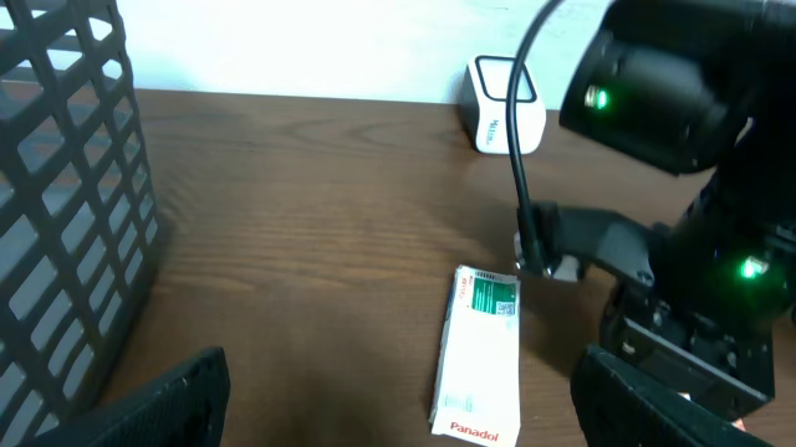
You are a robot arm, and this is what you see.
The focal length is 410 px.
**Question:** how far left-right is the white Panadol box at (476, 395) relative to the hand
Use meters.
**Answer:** 0.049m right

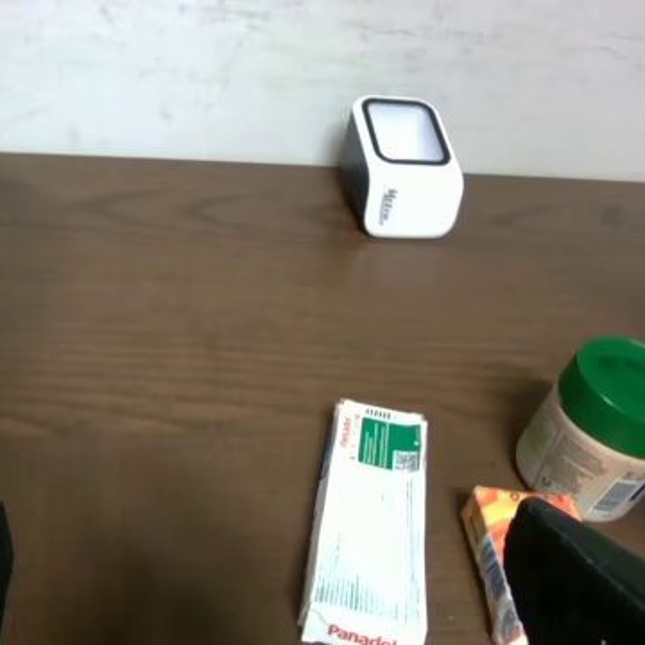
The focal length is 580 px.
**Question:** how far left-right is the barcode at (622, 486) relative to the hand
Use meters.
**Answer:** 0.184m right

